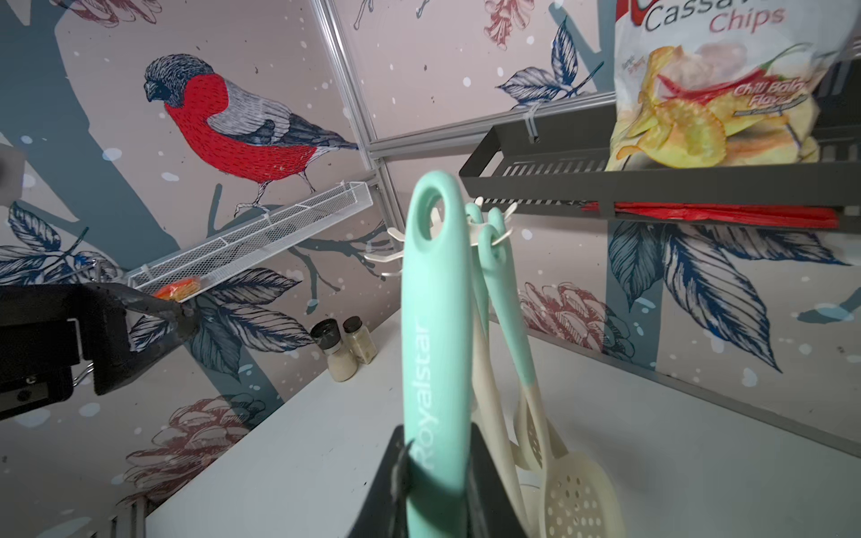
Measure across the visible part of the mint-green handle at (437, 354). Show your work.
True size ≈ 1.9 cm
Edge pixels: (402, 354), (471, 354)
Size in the image = 471 - 402 = 69 px
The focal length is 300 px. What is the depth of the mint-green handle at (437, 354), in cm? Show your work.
Distance = focal length · true size / size in the image = 300 · 1.9 / 69 = 8.3 cm
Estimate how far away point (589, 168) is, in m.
0.397
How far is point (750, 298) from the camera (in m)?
0.419
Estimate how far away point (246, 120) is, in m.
0.616
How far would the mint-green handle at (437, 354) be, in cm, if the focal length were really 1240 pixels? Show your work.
Distance = focal length · true size / size in the image = 1240 · 1.9 / 69 = 34.1 cm
